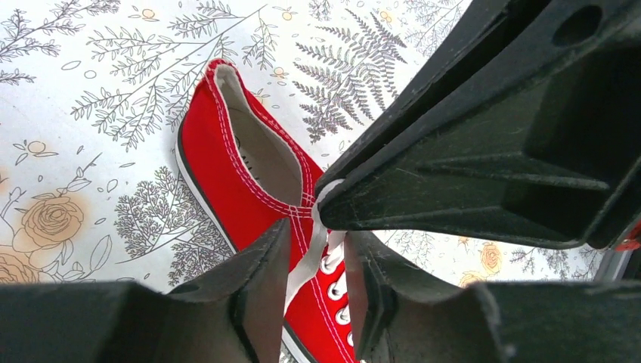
Input: Compared with the jaws, is the red shoe on the left or the right?
Output: Left.
